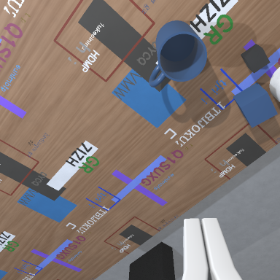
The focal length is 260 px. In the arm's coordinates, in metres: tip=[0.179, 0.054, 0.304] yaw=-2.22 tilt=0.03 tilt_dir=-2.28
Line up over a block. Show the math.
Block: pixel (255, 104)
Spot straight below the gripper: (160, 42)
Error right in the picture ≈ 0.162 m
Error up in the picture ≈ -0.101 m
Picture right, in the arm's axes = (cos(yaw), sin(yaw)) = (cos(-2.22), sin(-2.22)) = (-0.605, -0.797)
Picture up, in the arm's axes = (-sin(yaw), cos(yaw)) = (0.797, -0.605)
Move = error right × picture right + error up × picture up = 0.162 × (-0.605, -0.797) + (-0.101) × (0.797, -0.605) = (-0.179, -0.068) m
New position = tip + move = (0.179, 0.054) + (-0.179, -0.068) = (0.000, -0.014) m
Length of the move = √((-0.179)² + (-0.068)²) = 0.191 m
Lined up before moving (within 0.02 m)? 0.191 ≥ 0.02, so no
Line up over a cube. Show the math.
Cube: pixel (255, 58)
Spot straight below the gripper: (160, 42)
Error right in the picture ≈ 0.156 m
Error up in the picture ≈ -0.026 m
Picture right, in the arm's axes = (cos(yaw), sin(yaw)) = (cos(-2.22), sin(-2.22)) = (-0.605, -0.797)
Picture up, in the arm's axes = (-sin(yaw), cos(yaw)) = (0.797, -0.605)
Move = error right × picture right + error up × picture up = 0.156 × (-0.605, -0.797) + (-0.026) × (0.797, -0.605) = (-0.115, -0.109) m
New position = tip + move = (0.179, 0.054) + (-0.115, -0.109) = (0.064, -0.055) m
Length of the move = √((-0.115)² + (-0.109)²) = 0.158 m
Lined up before moving (within 0.02 m)? 0.158 ≥ 0.02, so no
